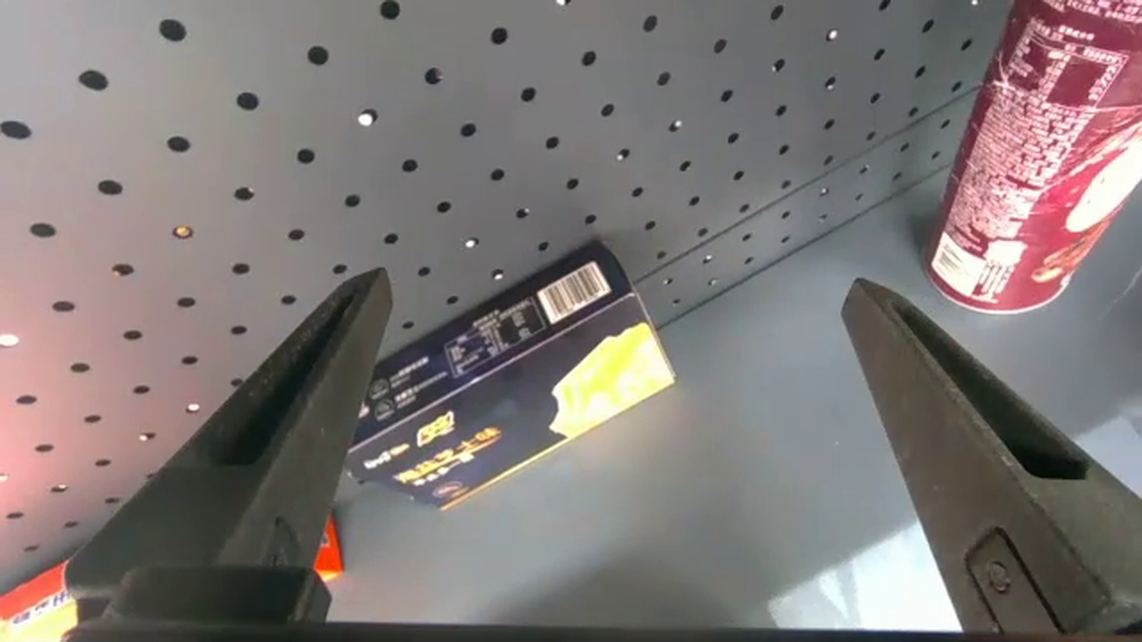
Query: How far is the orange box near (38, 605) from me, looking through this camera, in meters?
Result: 0.290 meters
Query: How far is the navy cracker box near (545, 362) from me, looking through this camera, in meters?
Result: 0.281 meters
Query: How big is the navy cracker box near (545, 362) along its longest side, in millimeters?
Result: 163 millimeters
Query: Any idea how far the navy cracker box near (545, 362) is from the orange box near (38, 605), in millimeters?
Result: 283 millimeters
